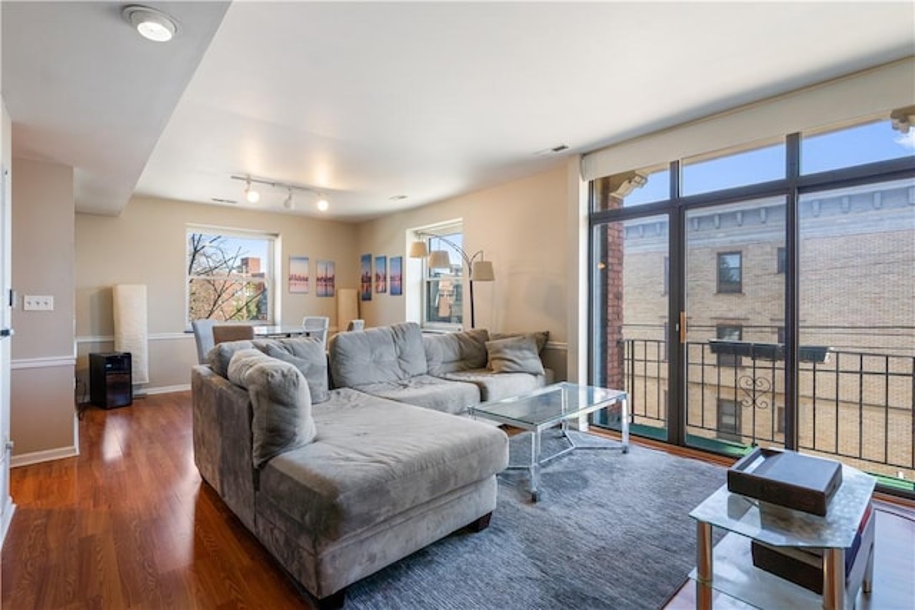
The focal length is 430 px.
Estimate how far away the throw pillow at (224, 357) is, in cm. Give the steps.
Edges: (251, 340), (220, 376)
Actual size ≈ 27.9 cm
Size in pixels = √((251 - 220)² + (376 - 340)²) = 48 px
Distance = focal length · actual size / size in pixels = 430 · 27.9 / 48 = 249.9 cm
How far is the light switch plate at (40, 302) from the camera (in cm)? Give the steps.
Edges: (23, 302), (54, 302)
Actual size ≈ 22.9 cm
Size in pixels = 54 - 23 = 31 px
Distance = focal length · actual size / size in pixels = 430 · 22.9 / 31 = 317.6 cm
